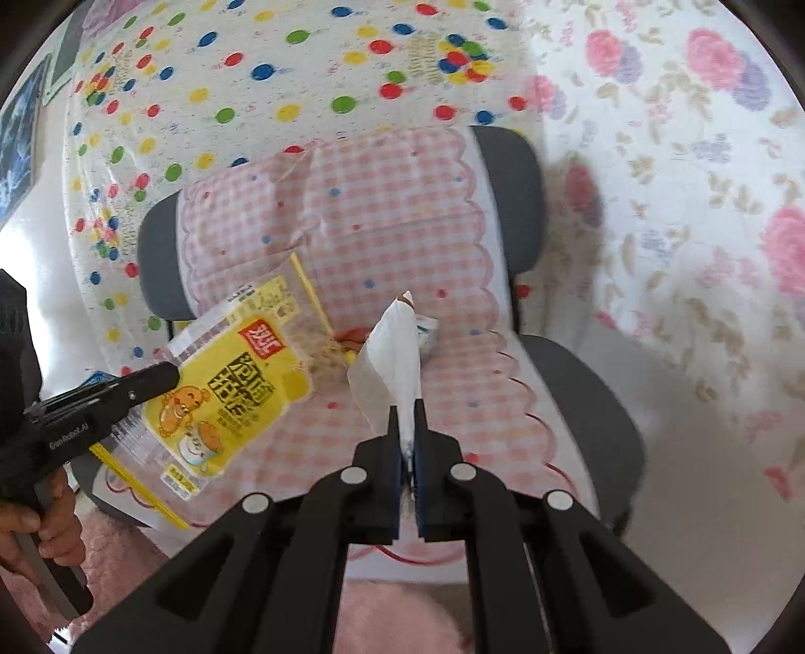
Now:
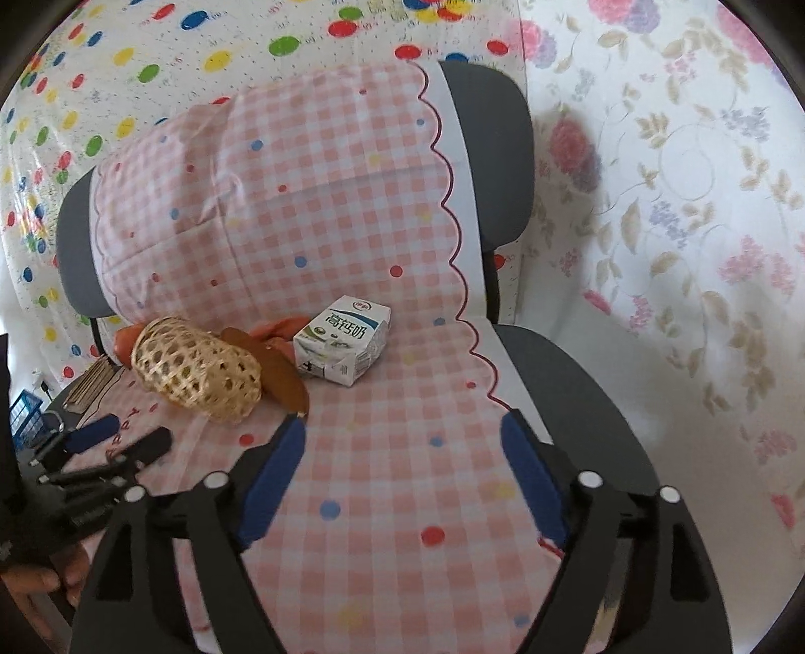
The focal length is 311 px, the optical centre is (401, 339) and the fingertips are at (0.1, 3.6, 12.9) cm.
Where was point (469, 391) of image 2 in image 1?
[497, 375]
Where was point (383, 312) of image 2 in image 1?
[433, 323]
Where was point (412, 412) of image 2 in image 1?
[455, 388]
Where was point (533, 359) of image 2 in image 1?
[546, 355]
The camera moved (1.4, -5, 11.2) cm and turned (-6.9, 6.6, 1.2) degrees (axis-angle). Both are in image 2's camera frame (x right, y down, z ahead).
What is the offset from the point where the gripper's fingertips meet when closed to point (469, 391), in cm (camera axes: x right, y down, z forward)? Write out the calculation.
In image 1: (497, 375)
Lens distortion: small
With the camera's turn undone = (497, 375) rotated by (6.9, -6.6, -1.2) degrees = (459, 335)
Disparity in y = 335 - 391 = -56 px
Pixels from centre = 335 - 339 = -4 px
Depth = (focal length * move down - pixels from centre * move ahead) / disparity = (311 * (-5) - (-4) * 11.2) / (-56) = (-1555 - (-44.8)) / (-56) = -1510.2 / (-56) = 27.0 cm
Right of the camera ~ 6.1 cm
Down from the camera ~ 4.7 cm
Offset = (right, down, depth) - fingertips = (6.1, 4.7, 27.0) - (0.1, 3.6, 12.9) = (6.0, 1.1, 14.1) cm
Would the fingertips close on that exact spot? no
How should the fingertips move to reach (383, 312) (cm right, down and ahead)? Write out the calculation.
In image 1: (433, 323)
Lens distortion: small
With the camera's turn undone = (433, 323) rotated by (6.9, -6.6, -1.2) degrees = (396, 285)
Disparity in y = 285 - 312 = -27 px
Pixels from centre = 285 - 339 = -54 px
Depth = (focal length * move down - pixels from centre * move ahead) / disparity = (311 * (-5) - (-54) * 11.2) / (-27) = (-1555 - (-604.8)) / (-27) = -950.2 / (-27) = 35.2 cm
Right of the camera = (x - centre x) * depth / focal length = (383 - 401) * 35.2 / 311 = -2.0 cm
Down from the camera = (y - centre y) * depth / focal length = (312 - 339) * 35.2 / 311 = -3.1 cm
Offset = (right, down, depth) - fingertips = (-2.0, -3.1, 35.2) - (0.1, 3.6, 12.9) = (-2.1, -6.7, 22.3) cm
Would the fingertips close on that exact spot? no
